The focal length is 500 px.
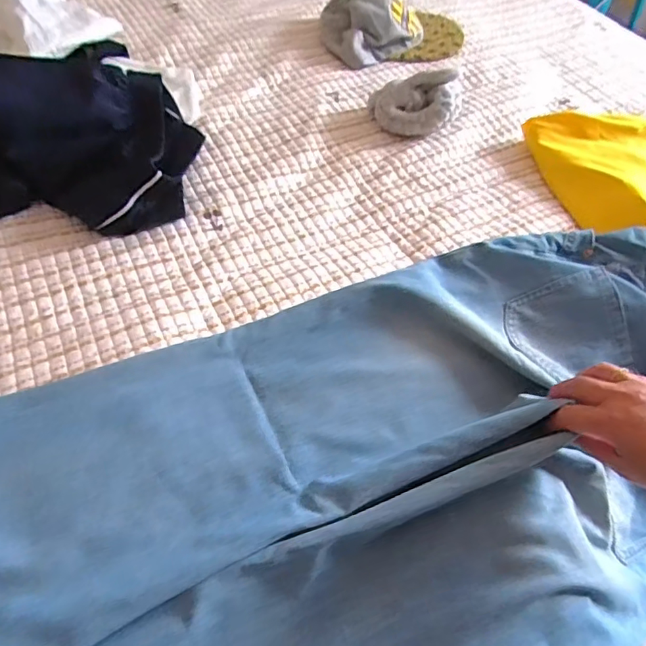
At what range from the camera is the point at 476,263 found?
550 millimetres

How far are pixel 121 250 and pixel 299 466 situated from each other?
320 mm

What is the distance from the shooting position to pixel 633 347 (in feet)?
1.715

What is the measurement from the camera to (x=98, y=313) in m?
0.511

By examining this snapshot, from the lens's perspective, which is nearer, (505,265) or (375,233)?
(505,265)

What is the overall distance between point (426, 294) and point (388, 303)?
4.0cm

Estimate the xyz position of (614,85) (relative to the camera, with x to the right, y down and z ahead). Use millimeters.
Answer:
(482, -390, 857)

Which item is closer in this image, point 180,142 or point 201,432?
point 201,432

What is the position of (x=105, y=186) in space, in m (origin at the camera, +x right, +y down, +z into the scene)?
(-0.248, -0.154, 0.597)

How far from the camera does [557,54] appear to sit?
2.984 ft

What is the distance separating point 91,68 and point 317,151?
0.283m

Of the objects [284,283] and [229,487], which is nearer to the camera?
[229,487]

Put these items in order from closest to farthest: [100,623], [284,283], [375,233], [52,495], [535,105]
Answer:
[100,623] < [52,495] < [284,283] < [375,233] < [535,105]

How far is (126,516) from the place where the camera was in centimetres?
38.6

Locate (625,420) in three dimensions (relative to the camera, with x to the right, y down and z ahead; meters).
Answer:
(0.226, 0.073, 0.366)

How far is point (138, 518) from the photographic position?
1.268 feet

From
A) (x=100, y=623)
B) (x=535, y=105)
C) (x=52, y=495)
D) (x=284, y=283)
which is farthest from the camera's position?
(x=535, y=105)

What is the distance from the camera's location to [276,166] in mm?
691

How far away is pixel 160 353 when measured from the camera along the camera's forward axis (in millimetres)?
456

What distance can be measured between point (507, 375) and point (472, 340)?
4.7 centimetres

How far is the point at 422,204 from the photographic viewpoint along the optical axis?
0.651 meters

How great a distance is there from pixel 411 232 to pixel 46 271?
41.0 centimetres

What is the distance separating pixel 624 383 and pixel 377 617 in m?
0.263
